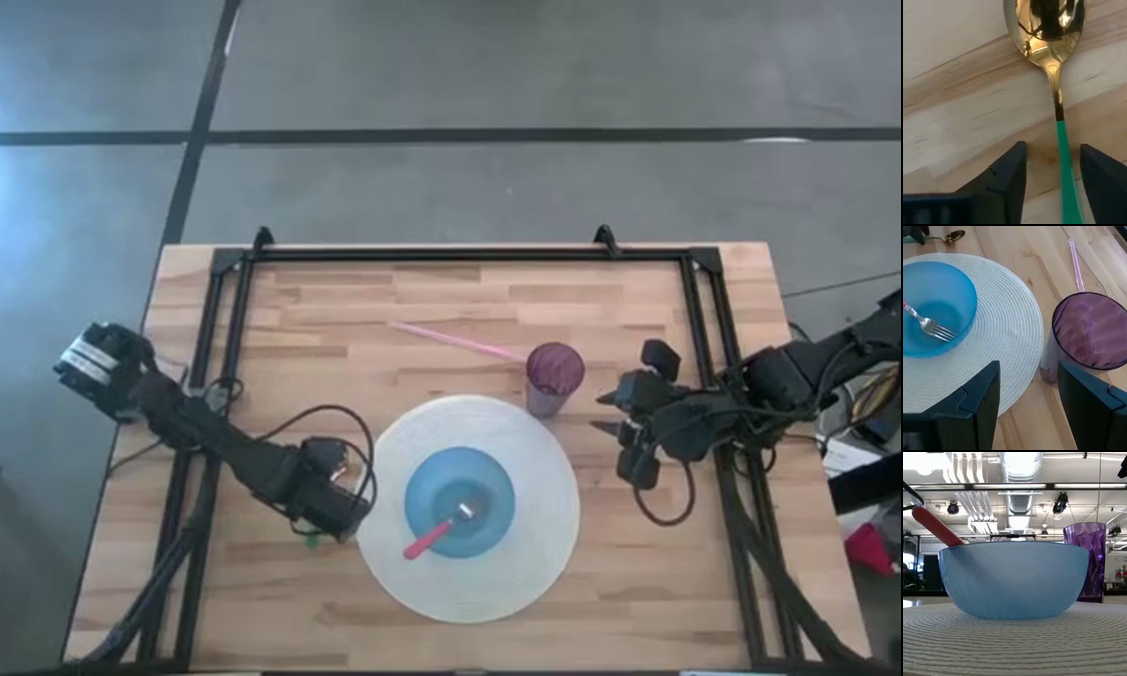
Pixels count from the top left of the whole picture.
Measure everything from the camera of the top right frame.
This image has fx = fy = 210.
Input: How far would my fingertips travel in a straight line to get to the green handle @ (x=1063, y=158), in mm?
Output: 7 mm in a straight line.
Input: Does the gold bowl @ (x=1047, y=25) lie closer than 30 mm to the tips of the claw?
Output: nope
